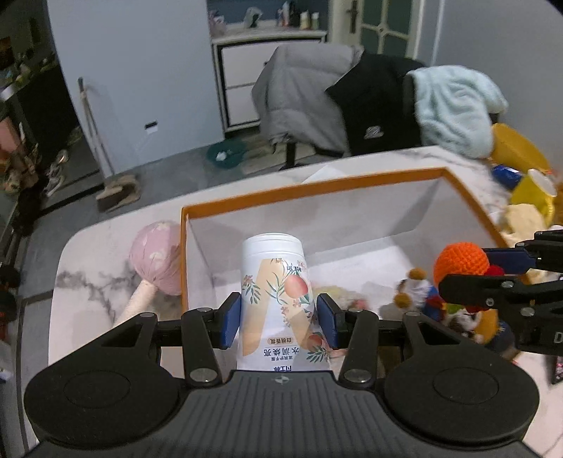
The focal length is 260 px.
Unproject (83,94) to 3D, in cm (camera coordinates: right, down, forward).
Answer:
(-110.7, -79.1, 99.2)

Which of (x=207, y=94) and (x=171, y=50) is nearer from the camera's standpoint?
(x=171, y=50)

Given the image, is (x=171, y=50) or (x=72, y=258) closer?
(x=72, y=258)

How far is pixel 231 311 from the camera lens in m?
0.12

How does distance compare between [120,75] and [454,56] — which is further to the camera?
[120,75]

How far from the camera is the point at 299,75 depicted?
67.8cm

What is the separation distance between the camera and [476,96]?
449mm

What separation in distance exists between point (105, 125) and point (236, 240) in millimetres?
1604

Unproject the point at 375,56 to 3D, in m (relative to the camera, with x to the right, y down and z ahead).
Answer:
(0.275, -0.523, 0.602)

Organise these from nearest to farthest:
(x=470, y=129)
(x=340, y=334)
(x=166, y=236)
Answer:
(x=340, y=334) → (x=166, y=236) → (x=470, y=129)

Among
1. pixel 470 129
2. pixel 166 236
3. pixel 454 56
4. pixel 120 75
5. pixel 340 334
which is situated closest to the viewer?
pixel 340 334

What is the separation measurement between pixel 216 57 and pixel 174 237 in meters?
1.55

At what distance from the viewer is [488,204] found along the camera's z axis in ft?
1.28

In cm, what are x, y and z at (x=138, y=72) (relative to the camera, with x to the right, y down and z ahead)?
(-82.9, -94.3, 113.4)

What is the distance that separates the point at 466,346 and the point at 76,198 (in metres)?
2.20

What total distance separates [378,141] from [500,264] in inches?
25.46

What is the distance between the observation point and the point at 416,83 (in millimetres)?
494

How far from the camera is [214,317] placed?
10.9 centimetres

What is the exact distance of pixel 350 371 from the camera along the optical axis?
0.06 meters

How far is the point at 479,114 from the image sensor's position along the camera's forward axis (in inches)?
17.33

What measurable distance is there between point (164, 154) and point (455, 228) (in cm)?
179.2

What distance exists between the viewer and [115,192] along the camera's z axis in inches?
55.19

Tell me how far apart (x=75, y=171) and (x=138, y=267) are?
2.37 metres
